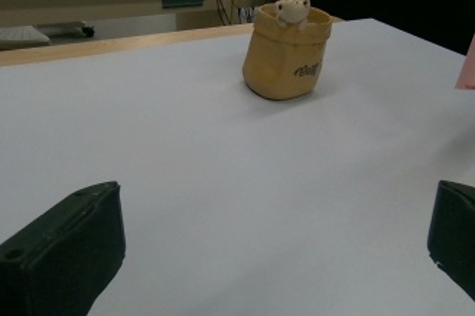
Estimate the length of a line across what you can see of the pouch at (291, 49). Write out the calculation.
Actual size ≈ 7.4 cm
Opposite edges: (250, 40), (322, 57)
Size in pixels = √((322 - 250)² + (57 - 40)²) = 74 px
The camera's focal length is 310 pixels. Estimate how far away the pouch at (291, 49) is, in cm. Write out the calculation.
Distance from the camera = focal length · actual size / size in pixels = 310 · 7.4 / 74 = 31.0 cm
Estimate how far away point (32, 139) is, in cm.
24.2
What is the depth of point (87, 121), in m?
0.267
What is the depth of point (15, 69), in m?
0.319
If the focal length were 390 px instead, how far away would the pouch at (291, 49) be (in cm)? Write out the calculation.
Distance from the camera = focal length · actual size / size in pixels = 390 · 7.4 / 74 = 39.0 cm
